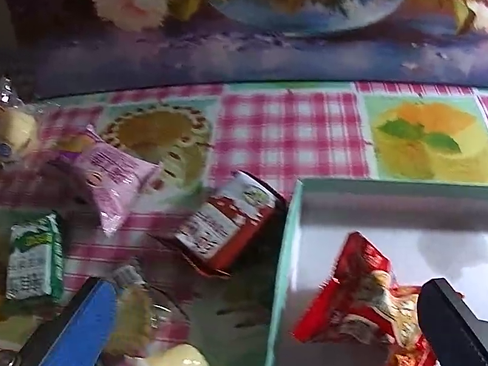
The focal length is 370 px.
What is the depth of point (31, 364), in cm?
6.2
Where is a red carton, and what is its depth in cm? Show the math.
Location: (230, 227)
Edges: (191, 260), (264, 183)
Size in the image = sqrt((264 - 191)**2 + (260 - 183)**2) = 106 px
True size ~ 6.9 cm
Distance from the camera = focal length * true size / size in the image = 370 * 6.9 / 106 = 24.1 cm
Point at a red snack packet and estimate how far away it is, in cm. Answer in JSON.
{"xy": [363, 306], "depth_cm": 17.3}
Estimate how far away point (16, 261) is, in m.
0.227
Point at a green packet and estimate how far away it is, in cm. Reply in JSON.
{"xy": [36, 258], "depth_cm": 22.8}
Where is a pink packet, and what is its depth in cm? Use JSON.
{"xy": [115, 179], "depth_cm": 25.3}
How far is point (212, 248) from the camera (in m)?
0.225
